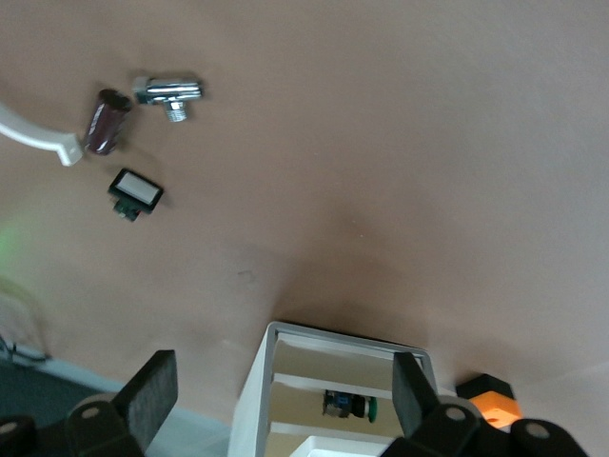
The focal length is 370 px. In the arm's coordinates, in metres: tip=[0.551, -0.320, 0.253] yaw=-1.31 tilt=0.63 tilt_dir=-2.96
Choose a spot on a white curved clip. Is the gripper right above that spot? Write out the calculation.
White curved clip: at (39, 137)
Going straight down, the gripper lands at: (308, 124)
Error right in the image ≈ -0.272 m
Error up in the image ≈ -0.009 m
Image right, in the arm's axes = (cos(yaw), sin(yaw)) = (cos(-1.31), sin(-1.31)) = (0.258, -0.966)
Image up, in the arm's axes = (-sin(yaw), cos(yaw)) = (0.966, 0.258)
Move = error right · image right + error up · image up = -0.272 · (0.258, -0.966) + (-0.009) · (0.966, 0.258) = (-0.079, 0.260) m
Target = tip + move = (0.551, -0.320) + (-0.079, 0.260) = (0.472, -0.060) m
Distance to move = √((-0.079)² + 0.260²) = 0.272 m
Lined up (within 0.02 m)? 0.272 ≥ 0.02, so no
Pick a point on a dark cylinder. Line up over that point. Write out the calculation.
Dark cylinder: at (112, 107)
Going straight down, the gripper lands at: (308, 124)
Error right in the image ≈ -0.177 m
Error up in the image ≈ 0.026 m
Image right, in the arm's axes = (cos(yaw), sin(yaw)) = (cos(-1.31), sin(-1.31)) = (0.258, -0.966)
Image up, in the arm's axes = (-sin(yaw), cos(yaw)) = (0.966, 0.258)
Move = error right · image right + error up · image up = -0.177 · (0.258, -0.966) + 0.026 · (0.966, 0.258) = (-0.021, 0.178) m
Target = tip + move = (0.551, -0.320) + (-0.021, 0.178) = (0.530, -0.142) m
Distance to move = √((-0.021)² + 0.178²) = 0.179 m
Lined up before the move (within 0.02 m)? 0.179 ≥ 0.02, so no
